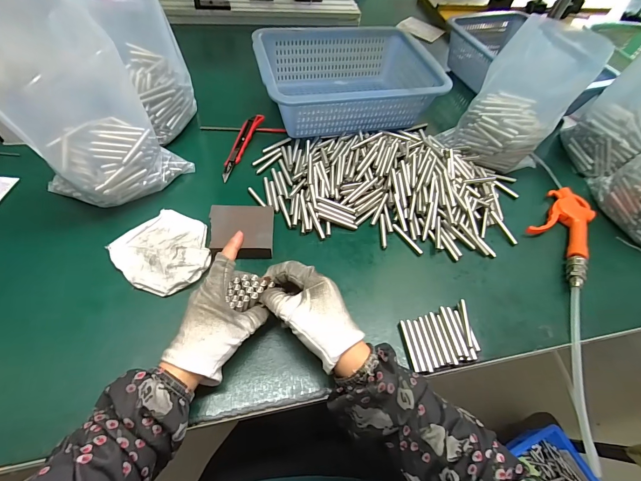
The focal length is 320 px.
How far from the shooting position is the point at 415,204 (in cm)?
47.0

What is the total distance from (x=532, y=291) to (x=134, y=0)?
59.8 cm

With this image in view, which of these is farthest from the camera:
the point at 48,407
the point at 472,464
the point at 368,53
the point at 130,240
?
the point at 368,53

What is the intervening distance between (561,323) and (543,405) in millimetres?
766

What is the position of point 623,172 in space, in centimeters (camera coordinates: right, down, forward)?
(47.4, -10.7, 49.0)

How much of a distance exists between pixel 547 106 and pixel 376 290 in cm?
40.6

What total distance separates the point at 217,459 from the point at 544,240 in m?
0.593

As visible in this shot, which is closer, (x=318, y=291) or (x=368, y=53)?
(x=318, y=291)

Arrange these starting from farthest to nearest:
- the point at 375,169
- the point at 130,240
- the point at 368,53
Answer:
the point at 368,53
the point at 375,169
the point at 130,240

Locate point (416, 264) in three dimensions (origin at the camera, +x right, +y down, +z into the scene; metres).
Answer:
(0.132, 0.033, 0.434)

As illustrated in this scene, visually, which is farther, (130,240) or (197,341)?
(130,240)

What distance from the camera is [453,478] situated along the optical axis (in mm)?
262

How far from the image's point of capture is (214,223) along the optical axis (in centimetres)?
41.0

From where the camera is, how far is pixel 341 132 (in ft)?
1.849

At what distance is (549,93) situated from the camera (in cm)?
49.7

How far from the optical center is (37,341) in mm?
353

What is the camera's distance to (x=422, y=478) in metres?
0.275

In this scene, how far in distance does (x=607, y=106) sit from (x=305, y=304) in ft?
2.048

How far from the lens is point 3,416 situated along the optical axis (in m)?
0.317

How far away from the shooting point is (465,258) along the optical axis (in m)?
0.440

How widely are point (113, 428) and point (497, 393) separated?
1.192 m

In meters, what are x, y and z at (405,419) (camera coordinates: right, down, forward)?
(0.073, 0.153, 0.271)
